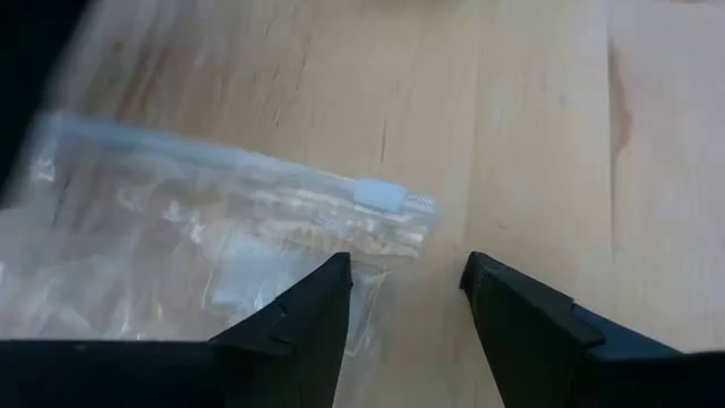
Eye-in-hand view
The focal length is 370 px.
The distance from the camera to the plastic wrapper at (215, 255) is 4.6 inches.
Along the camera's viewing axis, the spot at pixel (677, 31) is 5.2 inches out.
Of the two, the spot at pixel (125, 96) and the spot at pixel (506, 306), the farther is the spot at pixel (125, 96).
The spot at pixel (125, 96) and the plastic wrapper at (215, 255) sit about 2.7 inches from each other.
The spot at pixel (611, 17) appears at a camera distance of 5.3 inches.
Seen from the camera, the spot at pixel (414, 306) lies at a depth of 4.4 inches.
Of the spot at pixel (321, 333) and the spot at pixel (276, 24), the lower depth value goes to the spot at pixel (321, 333).
